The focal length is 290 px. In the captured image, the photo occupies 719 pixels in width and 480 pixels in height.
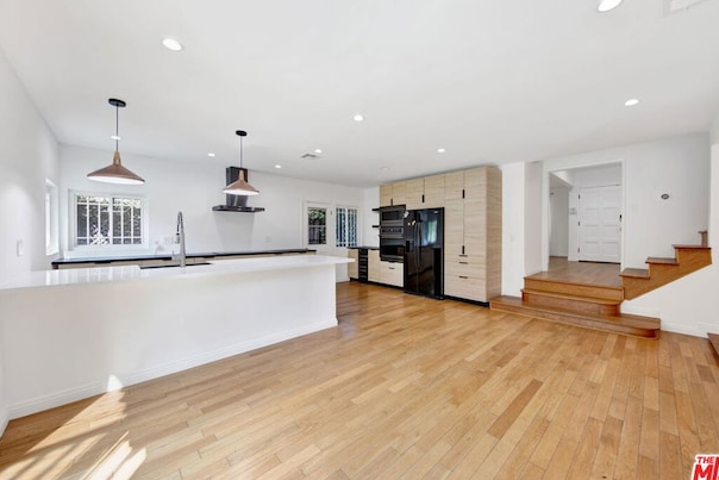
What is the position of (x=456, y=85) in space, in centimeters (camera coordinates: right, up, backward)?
(83, 132, -244)

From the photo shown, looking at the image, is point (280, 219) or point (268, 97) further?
point (280, 219)

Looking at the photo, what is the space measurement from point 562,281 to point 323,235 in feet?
16.6

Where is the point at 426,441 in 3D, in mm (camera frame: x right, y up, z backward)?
(425, -1264, -1800)

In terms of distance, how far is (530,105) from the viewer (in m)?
2.82

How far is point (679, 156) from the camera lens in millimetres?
3925

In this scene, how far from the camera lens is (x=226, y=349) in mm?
3108

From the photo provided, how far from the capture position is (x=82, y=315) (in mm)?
2415

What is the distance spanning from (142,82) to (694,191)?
6610mm

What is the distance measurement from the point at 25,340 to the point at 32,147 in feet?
6.48

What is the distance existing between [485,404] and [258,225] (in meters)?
5.29

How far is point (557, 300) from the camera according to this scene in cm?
440

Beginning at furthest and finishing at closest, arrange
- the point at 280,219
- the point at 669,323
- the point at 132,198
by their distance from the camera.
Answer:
the point at 280,219 → the point at 132,198 → the point at 669,323

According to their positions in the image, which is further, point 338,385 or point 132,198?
point 132,198

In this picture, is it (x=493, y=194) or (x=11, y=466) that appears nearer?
(x=11, y=466)

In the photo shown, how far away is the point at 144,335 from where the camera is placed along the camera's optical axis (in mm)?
2674

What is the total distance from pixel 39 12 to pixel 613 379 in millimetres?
4906

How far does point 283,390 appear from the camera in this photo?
2429 mm

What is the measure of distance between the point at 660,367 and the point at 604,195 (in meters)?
6.10

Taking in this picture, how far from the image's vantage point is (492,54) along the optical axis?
201 cm

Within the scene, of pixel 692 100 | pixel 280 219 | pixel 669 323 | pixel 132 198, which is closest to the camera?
pixel 692 100

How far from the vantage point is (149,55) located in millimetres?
2113

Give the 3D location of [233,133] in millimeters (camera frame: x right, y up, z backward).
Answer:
(-1607, 1361, -3776)
